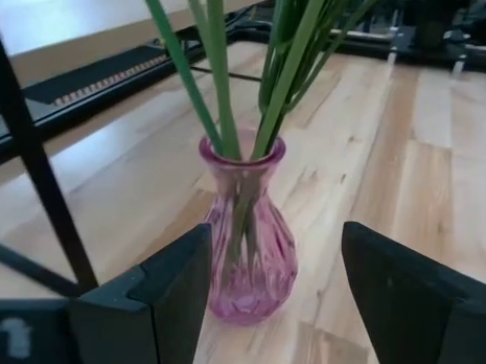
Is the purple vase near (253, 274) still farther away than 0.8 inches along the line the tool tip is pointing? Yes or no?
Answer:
yes
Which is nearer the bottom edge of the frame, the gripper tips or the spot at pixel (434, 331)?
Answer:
the spot at pixel (434, 331)
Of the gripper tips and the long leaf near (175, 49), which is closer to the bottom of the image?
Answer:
the gripper tips
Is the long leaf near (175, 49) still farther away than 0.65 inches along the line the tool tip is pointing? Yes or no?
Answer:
yes
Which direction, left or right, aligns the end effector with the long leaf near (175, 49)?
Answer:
left
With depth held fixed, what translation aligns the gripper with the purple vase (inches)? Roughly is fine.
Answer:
left: 0 inches, then down: 2 inches
